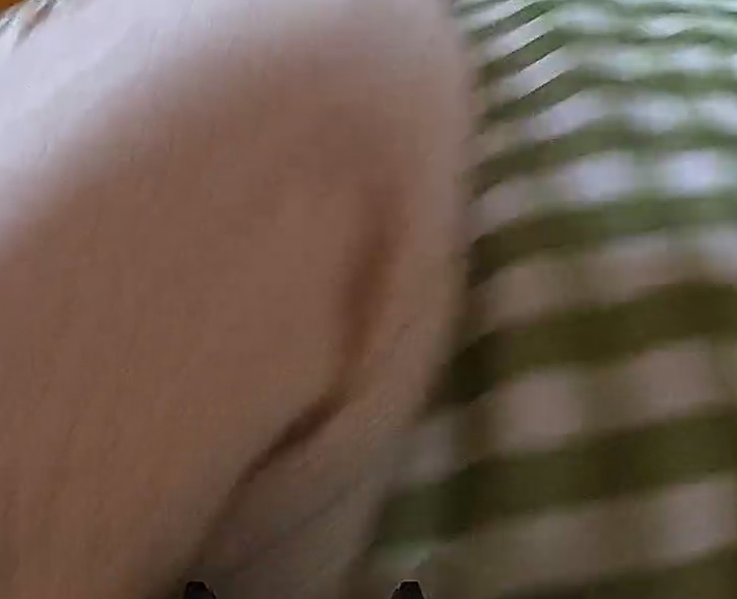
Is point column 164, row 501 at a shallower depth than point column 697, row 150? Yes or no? yes
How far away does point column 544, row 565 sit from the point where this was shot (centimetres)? 10.4 centimetres
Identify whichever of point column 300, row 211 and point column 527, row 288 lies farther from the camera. point column 300, row 211
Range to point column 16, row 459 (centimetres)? 13.6 centimetres
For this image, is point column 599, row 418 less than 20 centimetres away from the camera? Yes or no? yes
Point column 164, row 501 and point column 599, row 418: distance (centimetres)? 8.6 centimetres
